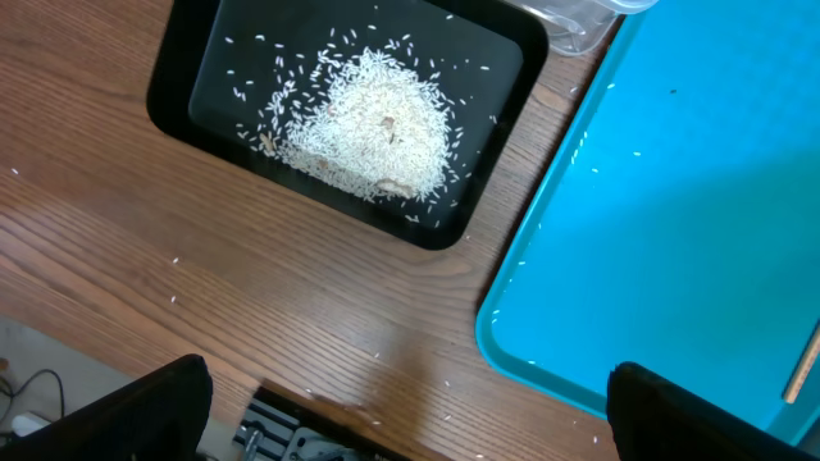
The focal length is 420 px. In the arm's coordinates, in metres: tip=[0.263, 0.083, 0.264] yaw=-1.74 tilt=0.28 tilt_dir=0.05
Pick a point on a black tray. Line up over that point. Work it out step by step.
Black tray: at (493, 36)
Where the gripper would land: (430, 216)
Error right in the picture ≈ 0.047 m
Error up in the picture ≈ 0.144 m
Picture right, in the arm's axes = (cos(yaw), sin(yaw)) = (cos(-1.74), sin(-1.74)) = (-0.168, -0.986)
Picture up, in the arm's axes = (-sin(yaw), cos(yaw)) = (0.986, -0.168)
Move = error right × picture right + error up × picture up = 0.047 × (-0.168, -0.986) + 0.144 × (0.986, -0.168) = (0.134, -0.071) m
New position = tip + move = (0.263, 0.083) + (0.134, -0.071) = (0.397, 0.012) m
Length of the move = √(0.134² + (-0.071)²) = 0.152 m
Lined up before moving (within 0.02 m)? 0.152 ≥ 0.02, so no
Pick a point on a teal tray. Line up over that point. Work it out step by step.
Teal tray: at (659, 274)
Where the gripper would land: (430, 216)
Error right in the picture ≈ 0.196 m
Error up in the picture ≈ -0.046 m
Picture right, in the arm's axes = (cos(yaw), sin(yaw)) = (cos(-1.74), sin(-1.74)) = (-0.168, -0.986)
Picture up, in the arm's axes = (-sin(yaw), cos(yaw)) = (0.986, -0.168)
Move = error right × picture right + error up × picture up = 0.196 × (-0.168, -0.986) + (-0.046) × (0.986, -0.168) = (-0.078, -0.186) m
New position = tip + move = (0.263, 0.083) + (-0.078, -0.186) = (0.185, -0.103) m
Length of the move = √((-0.078)² + (-0.186)²) = 0.202 m
Lined up before moving (within 0.02 m)? 0.202 ≥ 0.02, so no
